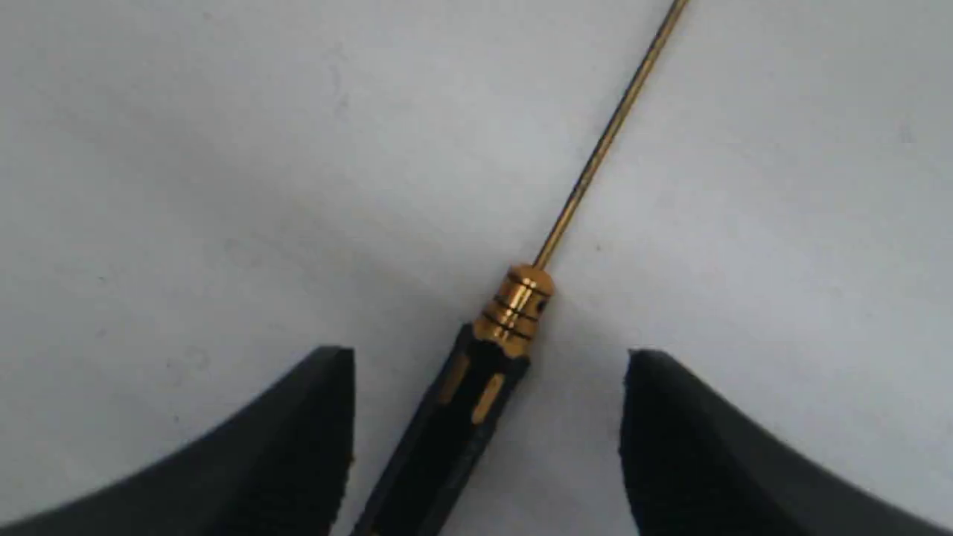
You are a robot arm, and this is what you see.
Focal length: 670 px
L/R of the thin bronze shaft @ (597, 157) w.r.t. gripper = right
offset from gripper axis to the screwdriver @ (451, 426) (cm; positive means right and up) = -0.8, -2.6
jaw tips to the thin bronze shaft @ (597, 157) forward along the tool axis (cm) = 6.1
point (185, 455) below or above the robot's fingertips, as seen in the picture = below
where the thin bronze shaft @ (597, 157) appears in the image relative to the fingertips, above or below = above
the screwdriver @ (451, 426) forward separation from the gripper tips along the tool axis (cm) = 2.7
